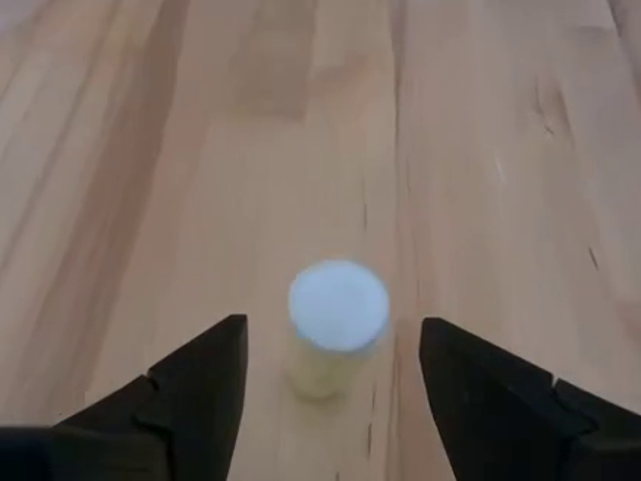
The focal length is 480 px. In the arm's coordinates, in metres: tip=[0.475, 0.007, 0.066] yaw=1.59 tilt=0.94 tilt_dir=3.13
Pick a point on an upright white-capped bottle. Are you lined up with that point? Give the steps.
Upright white-capped bottle: pixel (339, 324)
Where the gripper would land, going straight down: (339, 362)
Error right in the picture ~ 0.000 m
Error up in the picture ~ 0.009 m
Picture right, in the arm's axes = (cos(yaw), sin(yaw)) = (cos(1.59), sin(1.59)) = (-0.019, 1.000)
Picture up, in the arm's axes = (-sin(yaw), cos(yaw)) = (-1.000, -0.019)
Move = error right * picture right + error up * picture up = 0.000 * (-0.019, 1.000) + 0.009 * (-1.000, -0.019) = (-0.009, 0.000) m
Target = tip + move = (0.475, 0.007) + (-0.009, 0.000) = (0.466, 0.007) m
Length of the move = sqrt((-0.009)**2 + 0.000**2) = 0.009 m
Lined up (within 0.02 m)? 0.009 < 0.02, so yes
